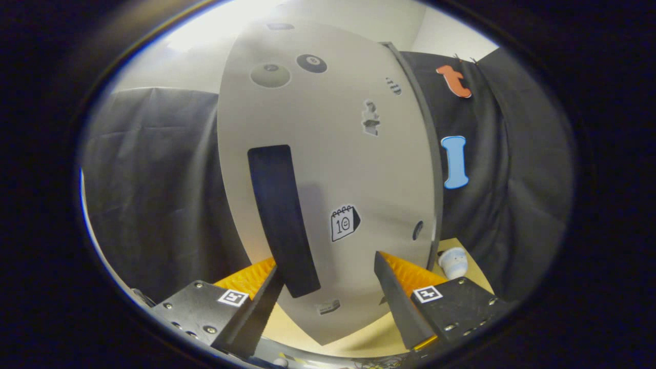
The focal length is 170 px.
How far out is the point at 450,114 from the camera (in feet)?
1.988

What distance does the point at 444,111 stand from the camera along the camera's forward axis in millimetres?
611

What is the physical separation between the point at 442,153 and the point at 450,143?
0.268ft

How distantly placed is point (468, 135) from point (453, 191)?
36.4 centimetres

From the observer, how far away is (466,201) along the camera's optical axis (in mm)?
711

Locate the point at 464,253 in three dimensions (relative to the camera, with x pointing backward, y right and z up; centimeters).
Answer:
(-52.1, 58.6, -32.0)

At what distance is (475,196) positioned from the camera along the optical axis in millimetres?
683

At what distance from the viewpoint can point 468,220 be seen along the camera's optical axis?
733mm

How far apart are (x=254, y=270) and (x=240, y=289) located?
26mm

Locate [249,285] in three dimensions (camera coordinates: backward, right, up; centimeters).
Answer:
(-8.3, -5.4, -7.0)

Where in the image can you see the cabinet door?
[328,169]

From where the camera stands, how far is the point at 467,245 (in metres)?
0.770

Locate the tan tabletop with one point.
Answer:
(359, 341)

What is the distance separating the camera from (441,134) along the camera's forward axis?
0.659 metres

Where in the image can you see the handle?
[281,218]

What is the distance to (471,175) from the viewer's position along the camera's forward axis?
0.666 meters

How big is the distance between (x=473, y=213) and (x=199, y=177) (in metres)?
1.495

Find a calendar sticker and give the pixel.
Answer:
(343, 223)
